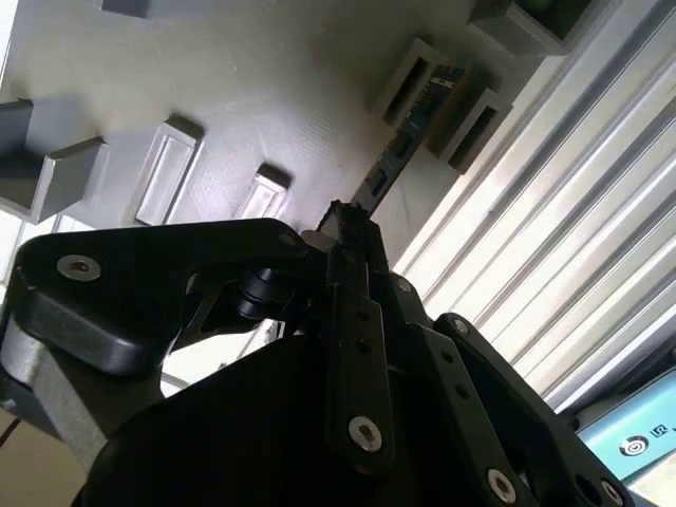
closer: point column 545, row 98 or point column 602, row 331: Point column 545, row 98
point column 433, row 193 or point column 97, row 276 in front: Point column 97, row 276
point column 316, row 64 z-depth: 186 millimeters
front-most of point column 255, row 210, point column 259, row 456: Point column 259, row 456
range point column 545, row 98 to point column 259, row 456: 210 millimeters
